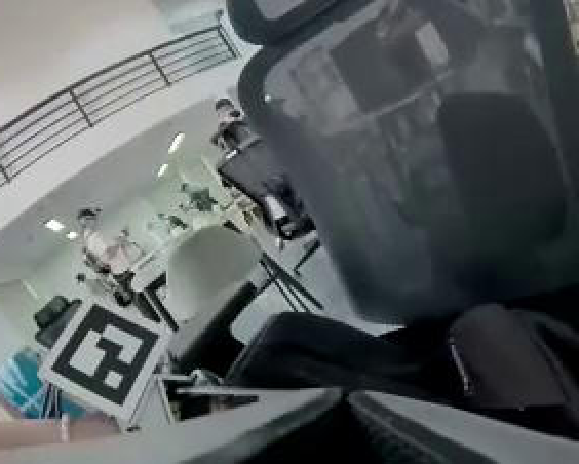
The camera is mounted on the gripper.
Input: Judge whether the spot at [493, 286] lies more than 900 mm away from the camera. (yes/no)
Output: No.
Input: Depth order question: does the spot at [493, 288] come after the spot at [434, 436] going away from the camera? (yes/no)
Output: Yes.
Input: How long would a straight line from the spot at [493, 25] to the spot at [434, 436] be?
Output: 434 mm.
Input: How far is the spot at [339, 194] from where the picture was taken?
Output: 510 mm.
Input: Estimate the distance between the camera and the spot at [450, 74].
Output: 345 mm.
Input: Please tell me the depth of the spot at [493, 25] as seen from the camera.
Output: 289 mm.
